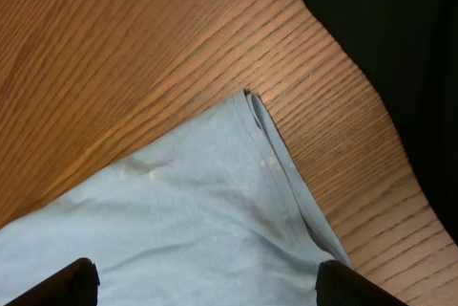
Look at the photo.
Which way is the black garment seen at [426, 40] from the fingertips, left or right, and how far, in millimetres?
Right: 134 millimetres

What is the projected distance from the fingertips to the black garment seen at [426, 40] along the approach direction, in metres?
0.132 metres

